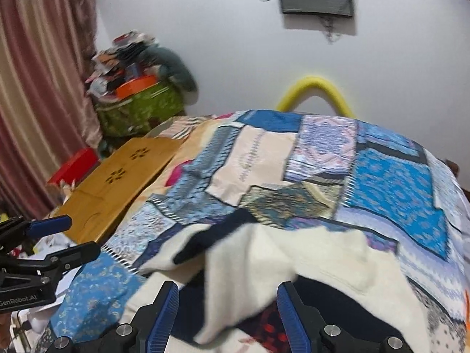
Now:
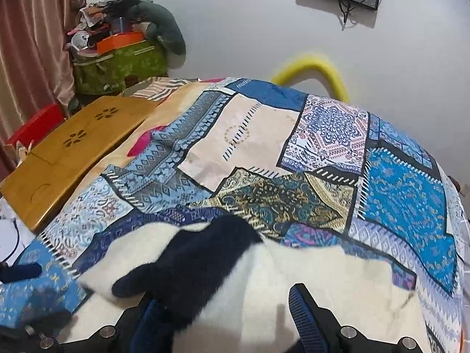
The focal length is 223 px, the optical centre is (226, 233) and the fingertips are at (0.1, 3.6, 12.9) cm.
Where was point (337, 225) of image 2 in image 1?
[326, 214]
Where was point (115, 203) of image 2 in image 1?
[161, 220]
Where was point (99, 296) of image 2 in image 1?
[159, 272]
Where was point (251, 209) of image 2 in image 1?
[261, 212]
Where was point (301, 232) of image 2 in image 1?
[297, 223]
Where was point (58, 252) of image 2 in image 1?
[120, 257]
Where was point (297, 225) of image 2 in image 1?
[295, 218]
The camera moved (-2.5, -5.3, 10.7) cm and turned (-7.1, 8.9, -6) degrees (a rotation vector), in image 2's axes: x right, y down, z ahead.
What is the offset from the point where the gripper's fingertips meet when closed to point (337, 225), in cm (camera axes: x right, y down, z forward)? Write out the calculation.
In image 1: (326, 214)
Lens distortion: noticeable, but triangulation still works here
With the camera's turn undone = (326, 214) rotated by (7.1, -8.9, 6) degrees = (291, 196)
Shift in x = 291 - 337 = -46 px
Pixels from centre = 291 - 226 = 65 px
Depth = (focal length * move right - pixels from centre * move ahead) / shift = (223 * (-2.5) - 65 * 10.7) / (-46) = (-557.5 - 695.5) / (-46) = -1253 / (-46) = 27.2 cm
Right of the camera: about 14.8 cm
Down from the camera: about -1.0 cm
Offset = (right, down, depth) - fingertips = (14.8, -1.0, 27.2) - (0.1, 3.6, 12.9) = (14.7, -4.6, 14.3) cm
Between the fingers? no
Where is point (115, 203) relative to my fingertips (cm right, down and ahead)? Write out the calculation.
In image 1: (161, 220)
Lens distortion: too large to triangulate
Estimated depth: about 30.9 cm
Right of the camera: about -17.0 cm
Down from the camera: about -4.6 cm
Offset = (right, down, depth) - fingertips = (-17.0, -4.6, 30.9) - (0.1, 3.6, 12.9) = (-17.1, -8.2, 18.0) cm
Between the fingers? no
